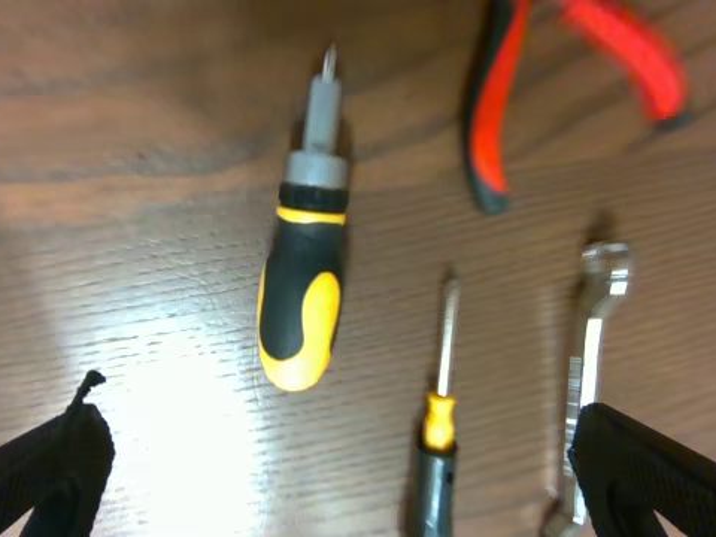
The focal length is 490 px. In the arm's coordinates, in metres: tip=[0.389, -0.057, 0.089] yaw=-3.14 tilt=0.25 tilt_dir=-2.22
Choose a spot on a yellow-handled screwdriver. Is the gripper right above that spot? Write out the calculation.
Yellow-handled screwdriver: pixel (300, 288)
Spot straight below the gripper: (305, 319)
Offset right in the picture ≈ -0.002 m
Offset up in the picture ≈ 0.011 m
Picture right, in the arm's axes = (cos(yaw), sin(yaw)) = (cos(-3.14), sin(-3.14)) = (-1.000, -0.002)
Picture up, in the arm's axes = (-sin(yaw), cos(yaw)) = (0.002, -1.000)
Move = offset right * picture right + offset up * picture up = -0.002 * (-1.000, -0.002) + 0.011 * (0.002, -1.000) = (0.002, -0.011) m
New position = tip + move = (0.389, -0.057) + (0.002, -0.011) = (0.391, -0.068) m
Distance to move = sqrt(0.002^2 + (-0.011)^2) = 0.011 m
Lined up (within 0.02 m)? 0.011 < 0.02, so yes
